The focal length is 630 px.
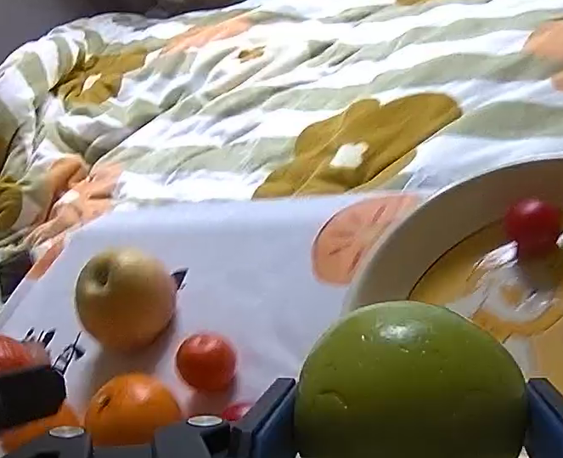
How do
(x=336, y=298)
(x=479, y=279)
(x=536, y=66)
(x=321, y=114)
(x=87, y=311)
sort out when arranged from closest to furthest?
(x=479, y=279)
(x=336, y=298)
(x=87, y=311)
(x=536, y=66)
(x=321, y=114)

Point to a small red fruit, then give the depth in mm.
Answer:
[532, 227], 319 mm

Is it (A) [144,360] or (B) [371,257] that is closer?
(B) [371,257]

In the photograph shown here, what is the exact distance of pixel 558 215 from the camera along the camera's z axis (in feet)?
1.031

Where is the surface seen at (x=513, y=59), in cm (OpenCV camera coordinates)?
(31.4, -23.8, 81.5)

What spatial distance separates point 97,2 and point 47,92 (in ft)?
2.315

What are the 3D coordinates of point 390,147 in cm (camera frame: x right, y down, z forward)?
(13.9, -10.6, 80.7)

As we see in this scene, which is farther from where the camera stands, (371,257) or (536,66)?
(536,66)

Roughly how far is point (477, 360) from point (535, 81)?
74.1cm

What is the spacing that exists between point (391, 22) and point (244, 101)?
304mm

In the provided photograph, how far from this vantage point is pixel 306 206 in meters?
0.474

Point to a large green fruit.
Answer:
(411, 409)

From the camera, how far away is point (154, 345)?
17.15 inches

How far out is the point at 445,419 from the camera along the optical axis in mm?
111

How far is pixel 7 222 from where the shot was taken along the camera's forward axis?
3.826ft

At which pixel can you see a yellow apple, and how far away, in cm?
(123, 297), 41.5 cm

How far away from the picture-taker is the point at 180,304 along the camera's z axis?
1.498 ft

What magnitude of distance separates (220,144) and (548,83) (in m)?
0.559

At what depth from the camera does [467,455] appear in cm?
11.1

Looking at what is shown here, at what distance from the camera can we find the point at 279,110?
1047mm
